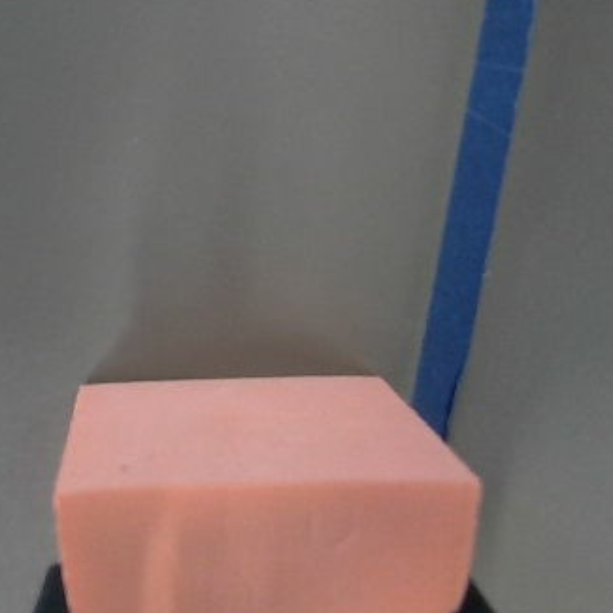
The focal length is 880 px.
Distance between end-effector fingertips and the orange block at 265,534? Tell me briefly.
Measured at the fingertips, my distance to the orange block at 265,534 is 0.039 m.
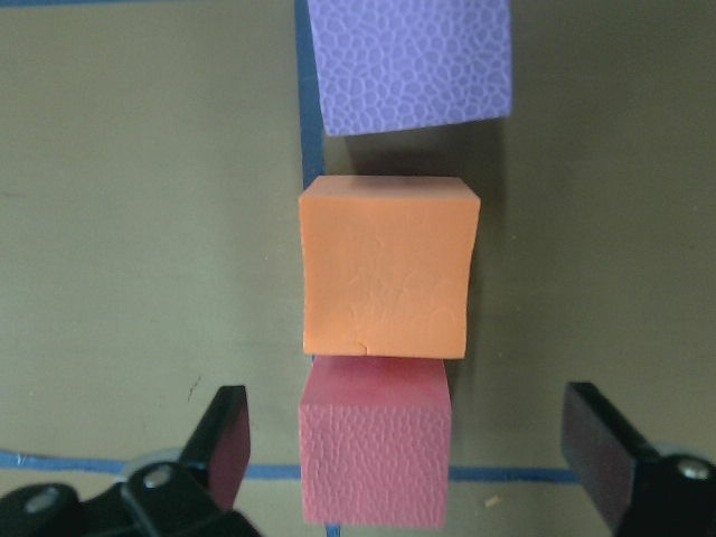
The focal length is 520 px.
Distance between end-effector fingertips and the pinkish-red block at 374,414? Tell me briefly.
Measured at the fingertips, my distance to the pinkish-red block at 374,414 is 0.047 m.
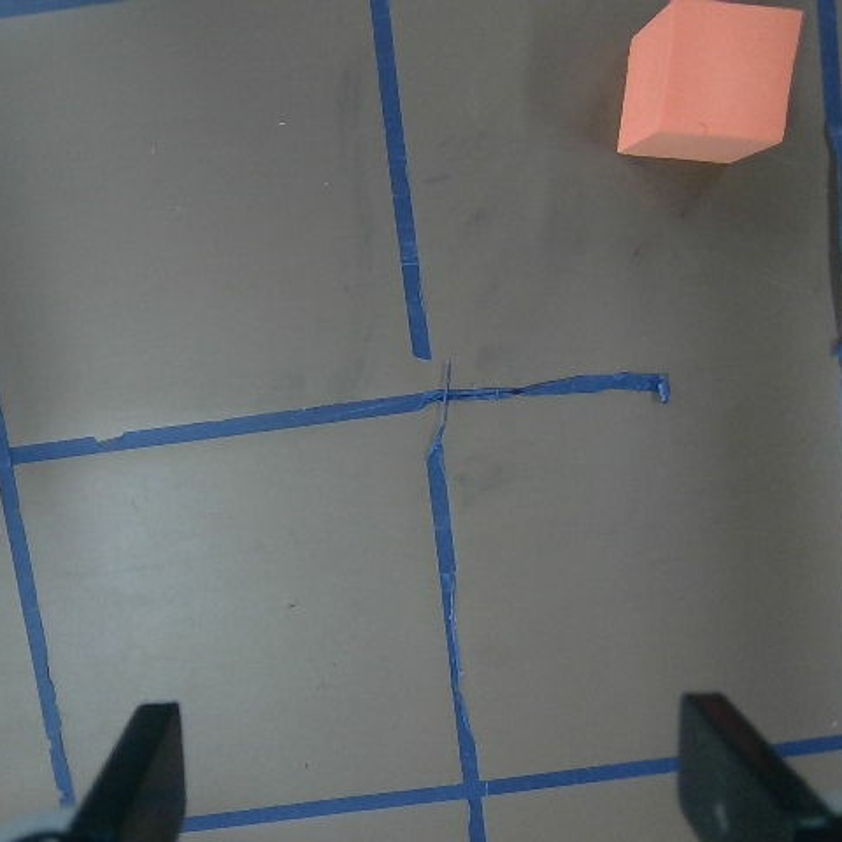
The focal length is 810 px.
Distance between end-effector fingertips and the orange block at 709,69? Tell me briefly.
Measured at the fingertips, my distance to the orange block at 709,69 is 0.348 m.
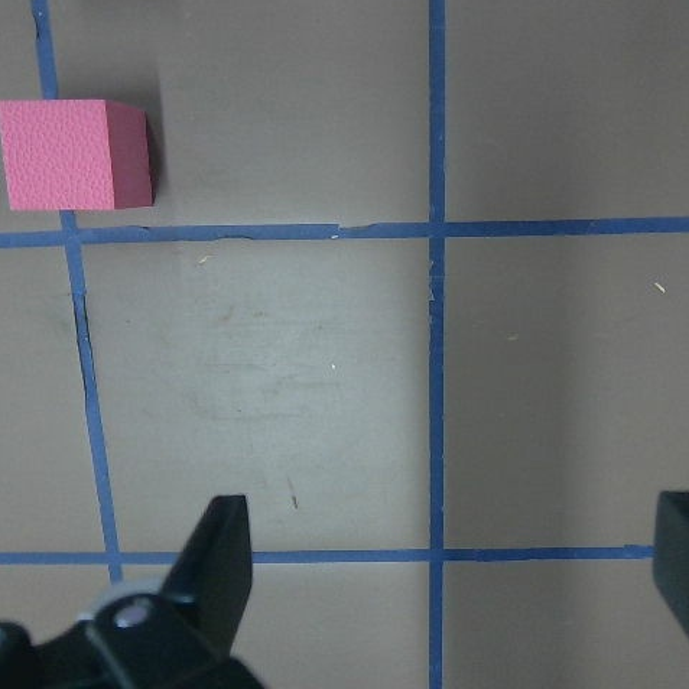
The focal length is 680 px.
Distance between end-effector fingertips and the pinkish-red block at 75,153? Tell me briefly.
Measured at the fingertips, my distance to the pinkish-red block at 75,153 is 0.318 m.
